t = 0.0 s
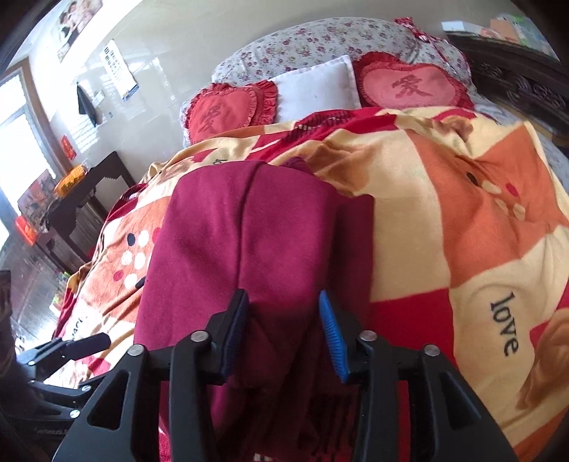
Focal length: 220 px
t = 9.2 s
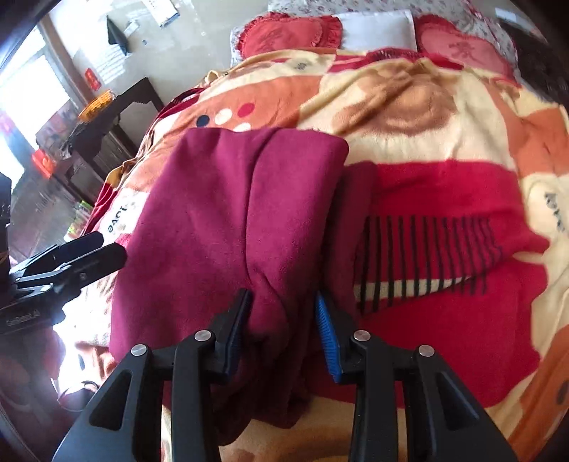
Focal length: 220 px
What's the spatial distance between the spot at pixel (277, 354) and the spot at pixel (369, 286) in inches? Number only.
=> 3.0
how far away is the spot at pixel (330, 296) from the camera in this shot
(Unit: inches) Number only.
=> 4.3
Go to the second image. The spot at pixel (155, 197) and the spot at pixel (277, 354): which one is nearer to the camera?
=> spot at pixel (277, 354)
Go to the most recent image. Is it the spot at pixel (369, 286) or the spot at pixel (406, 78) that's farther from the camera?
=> spot at pixel (406, 78)
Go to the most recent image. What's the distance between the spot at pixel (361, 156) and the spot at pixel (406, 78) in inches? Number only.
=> 5.6
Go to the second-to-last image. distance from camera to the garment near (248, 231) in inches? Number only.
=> 6.4
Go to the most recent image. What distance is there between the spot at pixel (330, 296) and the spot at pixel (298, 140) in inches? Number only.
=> 4.7
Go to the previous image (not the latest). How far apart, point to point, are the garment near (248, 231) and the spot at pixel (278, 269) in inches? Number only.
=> 1.6
